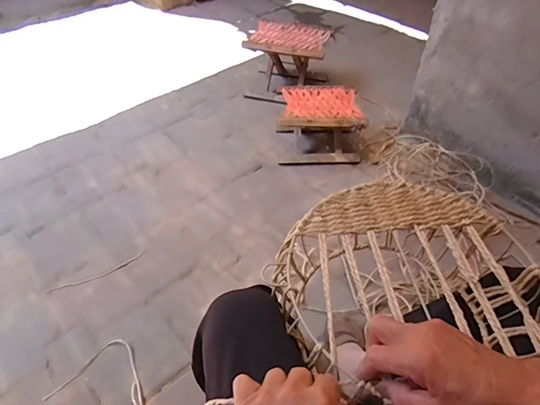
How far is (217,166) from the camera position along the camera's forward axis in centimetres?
142.4

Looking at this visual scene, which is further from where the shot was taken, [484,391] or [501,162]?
[501,162]

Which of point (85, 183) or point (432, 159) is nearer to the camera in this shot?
point (85, 183)

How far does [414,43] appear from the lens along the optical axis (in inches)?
94.31

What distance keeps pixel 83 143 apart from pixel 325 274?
1.301 m

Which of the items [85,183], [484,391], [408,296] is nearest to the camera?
[484,391]

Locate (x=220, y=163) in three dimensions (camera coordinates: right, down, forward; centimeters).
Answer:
(-17.6, -14.0, 143.6)

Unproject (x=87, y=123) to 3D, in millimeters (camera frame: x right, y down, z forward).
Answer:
(-765, -331, 1698)

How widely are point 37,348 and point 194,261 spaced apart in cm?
41.0

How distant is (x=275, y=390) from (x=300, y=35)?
5.256 ft

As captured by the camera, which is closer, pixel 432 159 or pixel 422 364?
pixel 422 364

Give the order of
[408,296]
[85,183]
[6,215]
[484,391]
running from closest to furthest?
[484,391], [408,296], [6,215], [85,183]

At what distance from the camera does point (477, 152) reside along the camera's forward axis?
1.369 m

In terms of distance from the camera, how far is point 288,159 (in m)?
1.460

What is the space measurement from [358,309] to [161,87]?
4.832ft

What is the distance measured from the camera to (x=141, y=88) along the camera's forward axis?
1923 millimetres

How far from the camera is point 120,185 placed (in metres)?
1.316

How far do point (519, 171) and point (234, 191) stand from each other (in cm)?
92.1

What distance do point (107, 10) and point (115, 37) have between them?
0.370 m

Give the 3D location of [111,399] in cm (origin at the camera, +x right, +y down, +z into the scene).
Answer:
(-32.8, 40.9, 83.7)

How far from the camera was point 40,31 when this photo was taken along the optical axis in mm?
2125

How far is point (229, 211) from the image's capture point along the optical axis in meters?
1.259

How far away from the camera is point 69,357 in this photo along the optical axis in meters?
0.902
